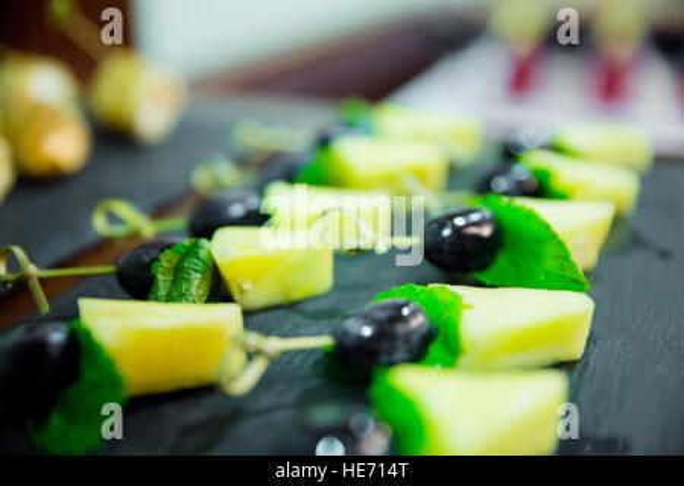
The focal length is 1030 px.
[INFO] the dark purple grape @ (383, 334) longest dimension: 22 millimetres
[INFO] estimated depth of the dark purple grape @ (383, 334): 229 millimetres
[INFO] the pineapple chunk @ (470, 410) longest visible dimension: 39 millimetres
